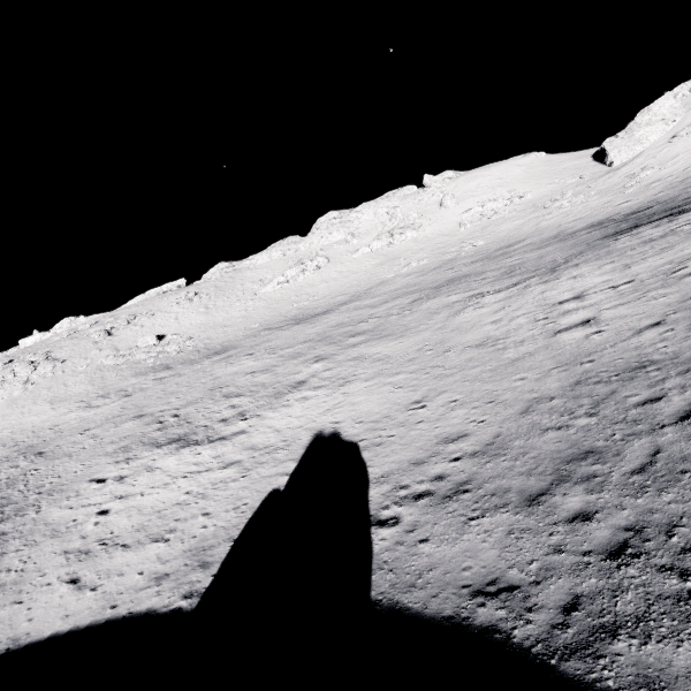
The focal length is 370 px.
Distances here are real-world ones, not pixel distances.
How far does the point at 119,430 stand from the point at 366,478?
20.7 metres

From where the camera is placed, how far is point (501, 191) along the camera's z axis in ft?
200

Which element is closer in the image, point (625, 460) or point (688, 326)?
point (625, 460)

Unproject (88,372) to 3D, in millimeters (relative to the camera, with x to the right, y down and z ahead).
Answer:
(-29256, 3095, 42565)

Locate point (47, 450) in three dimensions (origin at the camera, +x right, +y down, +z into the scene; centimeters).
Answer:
(-2040, 724, 2562)

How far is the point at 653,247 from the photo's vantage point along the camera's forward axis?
1871 cm

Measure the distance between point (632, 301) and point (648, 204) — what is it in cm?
2718

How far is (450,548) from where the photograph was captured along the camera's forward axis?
27.6ft

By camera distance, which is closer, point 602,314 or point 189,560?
point 189,560

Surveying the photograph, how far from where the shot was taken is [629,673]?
16.0 feet

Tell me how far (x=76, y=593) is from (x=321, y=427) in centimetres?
1041

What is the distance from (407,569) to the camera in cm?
848

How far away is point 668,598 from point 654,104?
75618mm

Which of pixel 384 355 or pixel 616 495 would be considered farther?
pixel 384 355

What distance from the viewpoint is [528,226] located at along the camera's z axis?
156ft

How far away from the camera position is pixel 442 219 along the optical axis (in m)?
61.3

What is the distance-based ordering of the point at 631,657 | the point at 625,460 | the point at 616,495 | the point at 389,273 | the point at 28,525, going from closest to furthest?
the point at 631,657 < the point at 616,495 < the point at 625,460 < the point at 28,525 < the point at 389,273

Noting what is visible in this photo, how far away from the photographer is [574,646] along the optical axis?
5.48 meters

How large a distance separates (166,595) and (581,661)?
10.7m

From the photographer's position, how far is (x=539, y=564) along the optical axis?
7.01 metres

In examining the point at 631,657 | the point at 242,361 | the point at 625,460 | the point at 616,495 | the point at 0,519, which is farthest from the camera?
the point at 242,361

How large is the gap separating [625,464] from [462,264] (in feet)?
119

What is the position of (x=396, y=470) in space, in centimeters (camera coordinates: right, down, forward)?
(175, 422, 1233)
